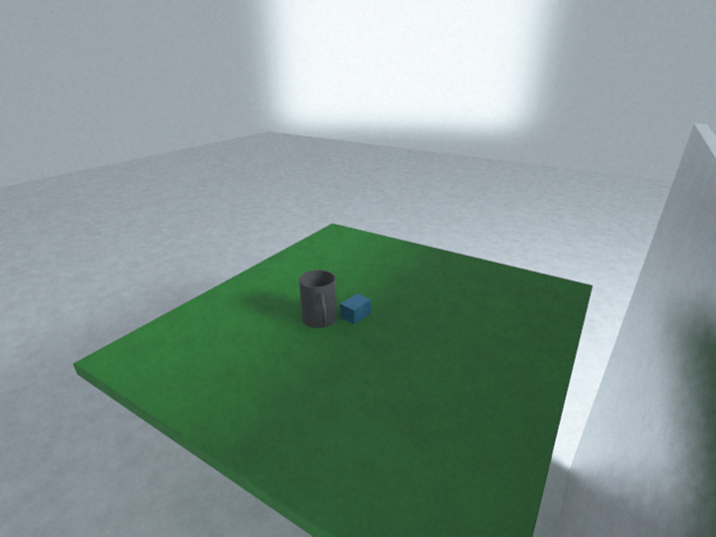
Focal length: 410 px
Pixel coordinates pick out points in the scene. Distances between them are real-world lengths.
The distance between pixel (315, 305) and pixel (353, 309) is 8.0 cm.
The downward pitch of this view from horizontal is 28°.
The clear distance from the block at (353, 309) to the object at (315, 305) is 0.8 cm.
